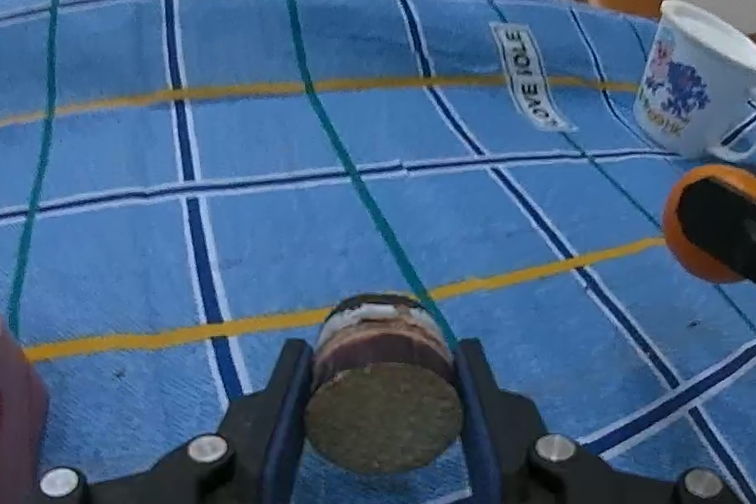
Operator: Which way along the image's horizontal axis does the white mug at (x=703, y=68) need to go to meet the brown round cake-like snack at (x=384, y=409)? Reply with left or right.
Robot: left
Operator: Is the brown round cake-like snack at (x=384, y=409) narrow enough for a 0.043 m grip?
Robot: yes
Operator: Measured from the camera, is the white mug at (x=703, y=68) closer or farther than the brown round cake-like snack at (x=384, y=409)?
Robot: farther
